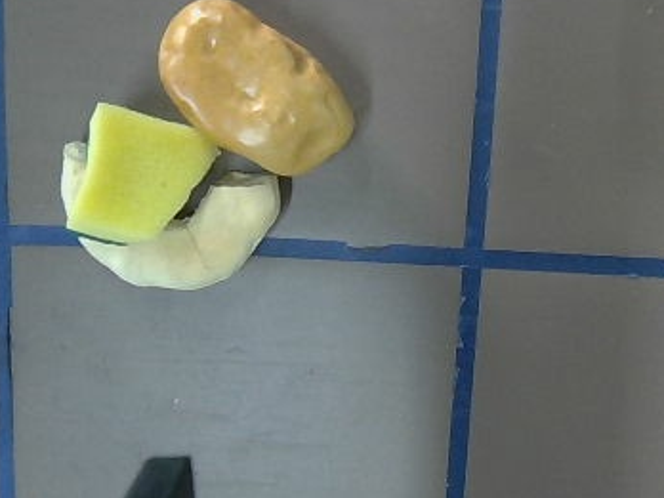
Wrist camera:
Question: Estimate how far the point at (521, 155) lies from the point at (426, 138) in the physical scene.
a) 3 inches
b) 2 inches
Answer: b

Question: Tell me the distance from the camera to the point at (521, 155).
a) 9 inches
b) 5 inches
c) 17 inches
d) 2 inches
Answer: c

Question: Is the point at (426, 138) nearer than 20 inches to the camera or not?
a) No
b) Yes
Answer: b

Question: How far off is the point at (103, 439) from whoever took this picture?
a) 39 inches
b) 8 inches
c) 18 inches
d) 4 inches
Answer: c

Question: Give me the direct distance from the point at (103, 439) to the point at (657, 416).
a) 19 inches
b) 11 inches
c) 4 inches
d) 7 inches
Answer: b

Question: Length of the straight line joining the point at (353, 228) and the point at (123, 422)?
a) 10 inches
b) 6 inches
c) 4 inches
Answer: b

